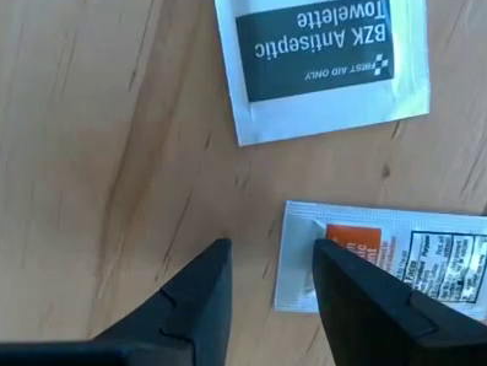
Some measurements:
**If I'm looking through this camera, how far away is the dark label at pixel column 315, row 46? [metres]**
About 0.084m

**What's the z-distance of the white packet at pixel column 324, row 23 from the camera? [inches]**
About 3.3in

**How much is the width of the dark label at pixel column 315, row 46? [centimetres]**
About 1.7cm

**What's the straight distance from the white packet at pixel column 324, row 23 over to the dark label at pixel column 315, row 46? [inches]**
About 0.2in

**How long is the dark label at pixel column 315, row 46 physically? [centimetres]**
About 3.2cm

